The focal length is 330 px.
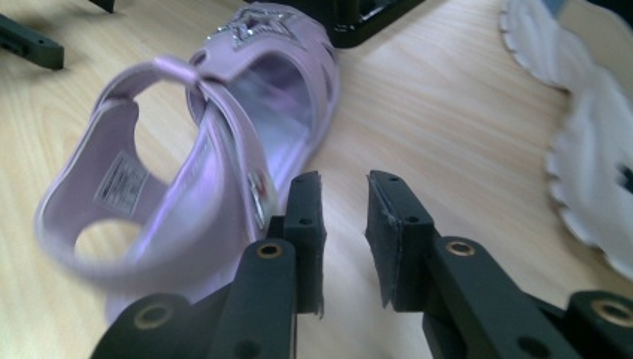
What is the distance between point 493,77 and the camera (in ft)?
0.577

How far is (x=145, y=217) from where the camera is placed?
0.132 m

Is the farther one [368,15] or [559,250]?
[368,15]

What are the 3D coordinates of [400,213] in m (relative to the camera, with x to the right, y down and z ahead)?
(0.020, 0.008, 0.077)

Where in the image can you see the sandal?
(224, 150)

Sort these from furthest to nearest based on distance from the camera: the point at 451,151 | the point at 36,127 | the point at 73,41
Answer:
the point at 73,41 → the point at 36,127 → the point at 451,151

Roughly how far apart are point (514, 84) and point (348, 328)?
5.90 inches

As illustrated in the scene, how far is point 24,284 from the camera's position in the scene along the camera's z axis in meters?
0.139

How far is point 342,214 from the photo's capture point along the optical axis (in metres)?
0.139

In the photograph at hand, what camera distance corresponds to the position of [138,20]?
26.7 cm

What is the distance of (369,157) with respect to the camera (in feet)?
0.509

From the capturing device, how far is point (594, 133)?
117 mm

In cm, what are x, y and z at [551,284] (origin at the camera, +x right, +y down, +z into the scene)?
(8.3, 3.7, 11.3)

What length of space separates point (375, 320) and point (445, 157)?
3.13 inches

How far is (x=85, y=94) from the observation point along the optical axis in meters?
0.215

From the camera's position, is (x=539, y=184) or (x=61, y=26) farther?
(x=61, y=26)

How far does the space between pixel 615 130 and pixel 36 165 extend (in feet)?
0.881

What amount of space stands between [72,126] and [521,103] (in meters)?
0.255
